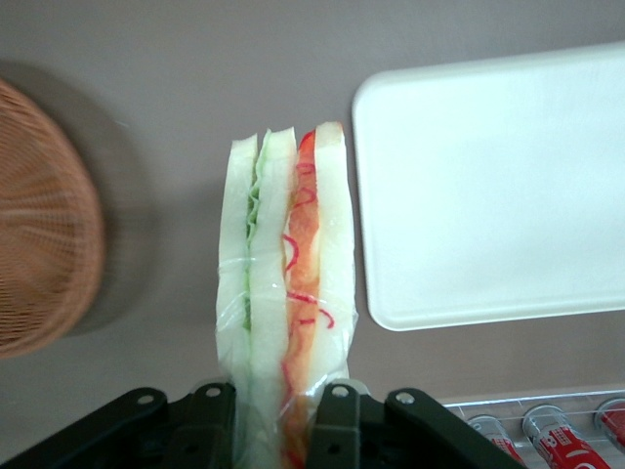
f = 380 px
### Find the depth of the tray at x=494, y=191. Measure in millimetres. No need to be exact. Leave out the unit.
385

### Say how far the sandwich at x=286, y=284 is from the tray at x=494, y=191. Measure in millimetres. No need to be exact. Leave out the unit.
328

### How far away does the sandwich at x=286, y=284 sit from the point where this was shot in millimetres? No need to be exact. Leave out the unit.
128

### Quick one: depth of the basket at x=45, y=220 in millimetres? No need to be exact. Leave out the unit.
391

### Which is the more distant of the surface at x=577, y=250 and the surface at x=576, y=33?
surface at x=577, y=250

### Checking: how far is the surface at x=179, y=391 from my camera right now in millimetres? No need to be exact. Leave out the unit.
462

